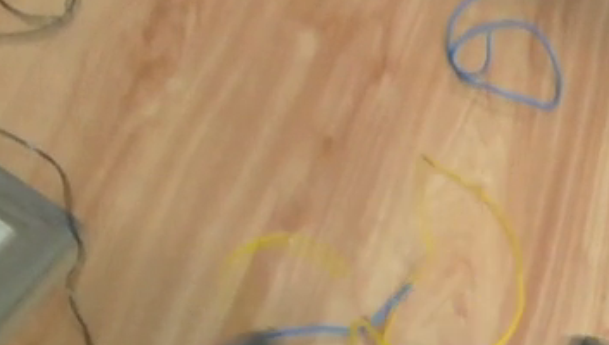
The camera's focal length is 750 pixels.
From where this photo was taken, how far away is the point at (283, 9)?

18.1 inches

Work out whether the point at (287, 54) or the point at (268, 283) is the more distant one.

the point at (287, 54)

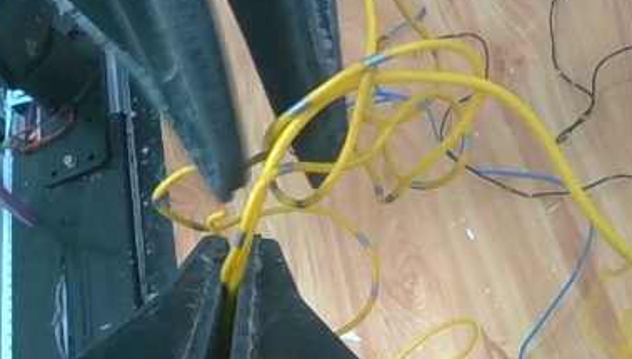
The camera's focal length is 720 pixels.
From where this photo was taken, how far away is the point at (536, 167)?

18.3 inches

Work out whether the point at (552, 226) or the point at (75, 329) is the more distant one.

the point at (75, 329)

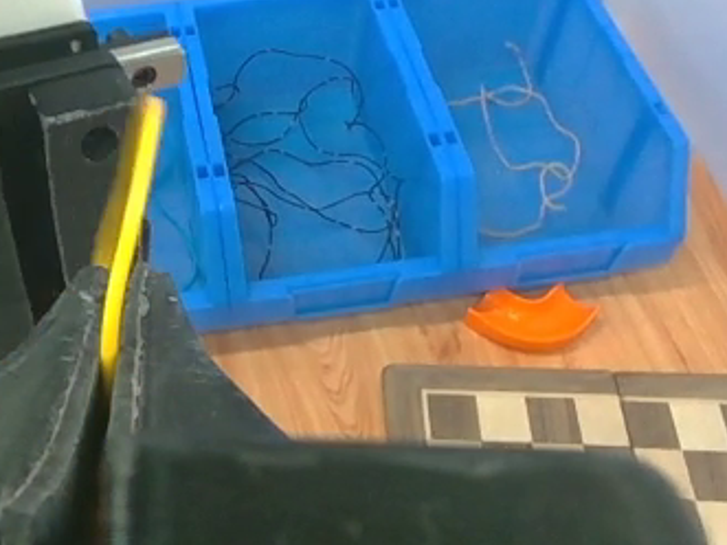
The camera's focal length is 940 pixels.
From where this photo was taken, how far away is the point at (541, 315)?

26.9 inches

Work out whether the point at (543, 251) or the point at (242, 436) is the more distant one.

the point at (543, 251)

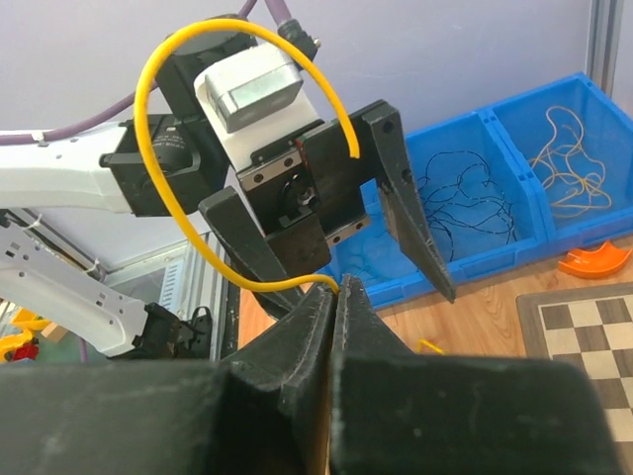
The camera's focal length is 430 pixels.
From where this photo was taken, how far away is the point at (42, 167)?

13.1 inches

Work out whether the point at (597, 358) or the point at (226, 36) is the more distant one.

the point at (597, 358)

